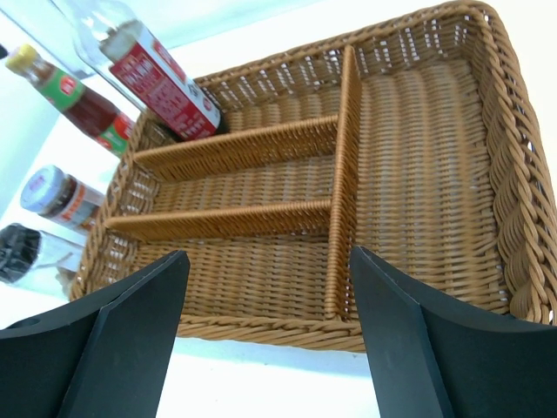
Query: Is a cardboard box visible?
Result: No
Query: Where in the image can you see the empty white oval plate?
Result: Can't see any empty white oval plate
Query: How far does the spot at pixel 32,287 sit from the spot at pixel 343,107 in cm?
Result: 36.8
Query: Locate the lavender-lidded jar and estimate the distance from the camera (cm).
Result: 51,196, 39.2 cm
